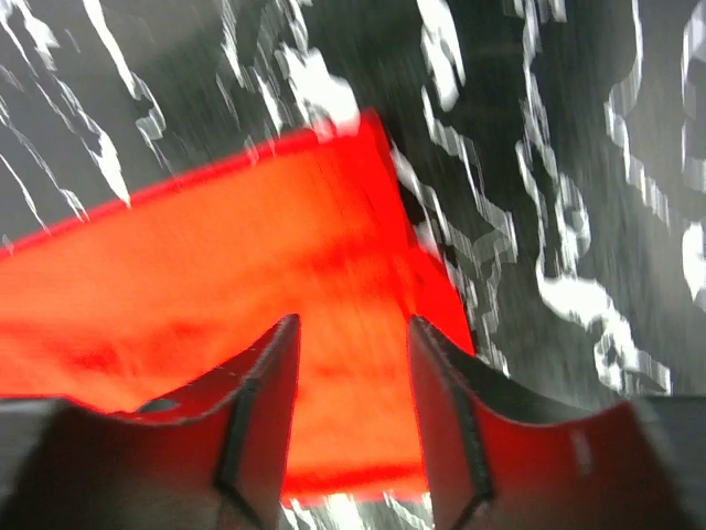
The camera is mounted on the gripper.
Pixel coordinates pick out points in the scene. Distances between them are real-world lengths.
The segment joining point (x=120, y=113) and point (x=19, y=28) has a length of 2.5 inches.
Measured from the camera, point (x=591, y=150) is 6.5 inches away.
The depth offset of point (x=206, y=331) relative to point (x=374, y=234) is 2.0 inches.
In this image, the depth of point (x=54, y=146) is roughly 9.1 inches.
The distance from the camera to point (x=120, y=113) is 8.4 inches.
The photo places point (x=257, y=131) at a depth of 7.8 inches.
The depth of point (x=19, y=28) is 8.3 inches.
